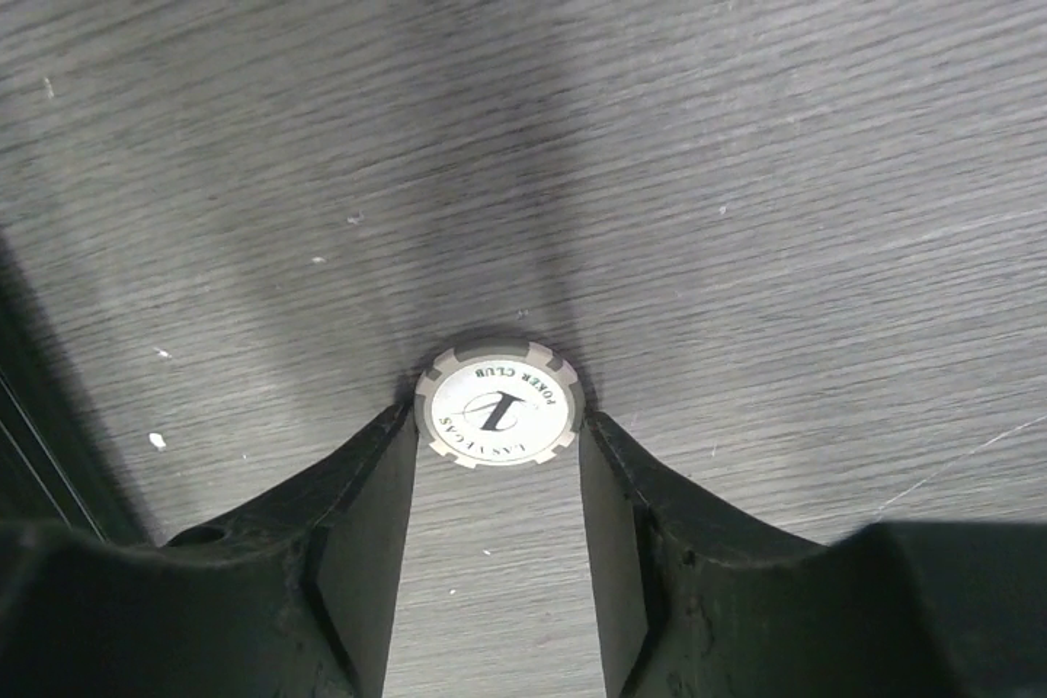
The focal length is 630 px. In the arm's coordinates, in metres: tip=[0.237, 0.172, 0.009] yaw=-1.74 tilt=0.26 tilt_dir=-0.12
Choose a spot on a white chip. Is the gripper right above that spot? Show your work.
White chip: at (500, 393)
Spot straight below the gripper: (493, 422)
Gap right in the picture ~ 0.001 m
Gap up in the picture ~ 0.011 m
Picture right, in the arm's axes = (cos(yaw), sin(yaw)) = (cos(-1.74), sin(-1.74)) = (-0.168, -0.986)
Picture up, in the arm's axes = (-sin(yaw), cos(yaw)) = (0.986, -0.168)
Move = gap right * picture right + gap up * picture up = 0.001 * (-0.168, -0.986) + 0.011 * (0.986, -0.168) = (0.011, -0.003) m
New position = tip + move = (0.237, 0.172) + (0.011, -0.003) = (0.248, 0.169) m
Distance to move = sqrt(0.011**2 + (-0.003)**2) = 0.011 m
Lined up (within 0.02 m)? 0.011 < 0.02, so yes
